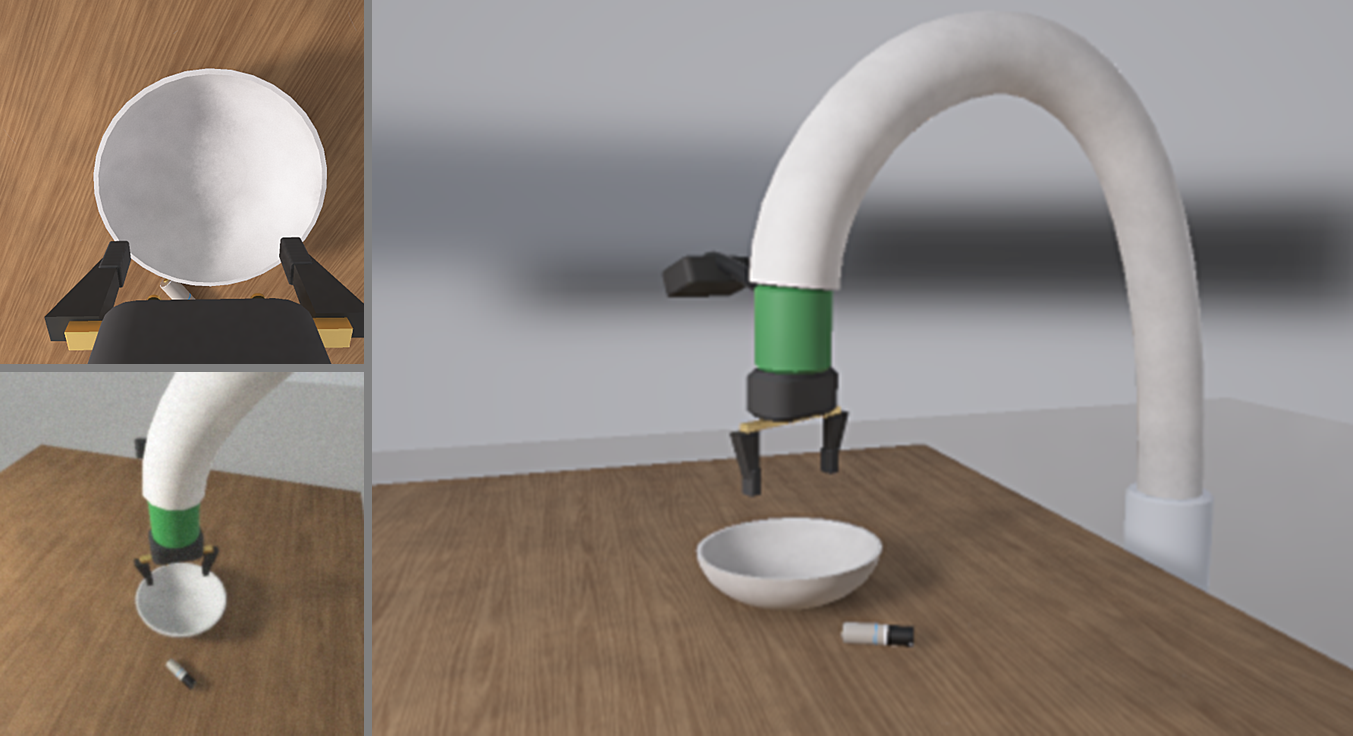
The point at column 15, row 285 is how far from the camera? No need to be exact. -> Roughly 30 centimeters.
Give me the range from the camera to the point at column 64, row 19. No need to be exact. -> Its depth is about 22 centimeters.
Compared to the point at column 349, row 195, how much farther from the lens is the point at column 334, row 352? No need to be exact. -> Just about 6 centimeters.
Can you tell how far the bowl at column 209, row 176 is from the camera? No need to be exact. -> The depth is 25 centimeters.
